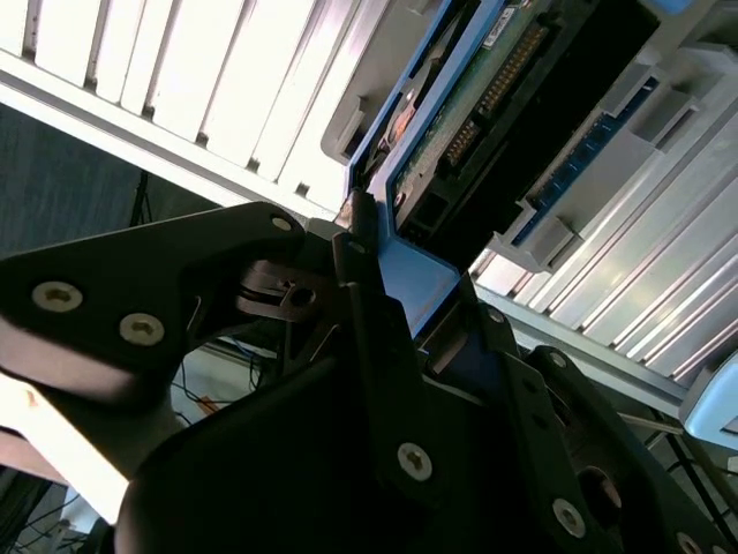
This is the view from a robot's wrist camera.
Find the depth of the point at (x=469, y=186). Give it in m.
0.124
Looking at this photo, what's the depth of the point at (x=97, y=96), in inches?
12.3
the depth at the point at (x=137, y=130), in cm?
32.6
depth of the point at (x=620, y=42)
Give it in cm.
10.3
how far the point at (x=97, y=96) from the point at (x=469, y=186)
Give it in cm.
30.4
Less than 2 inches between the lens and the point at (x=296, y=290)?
No
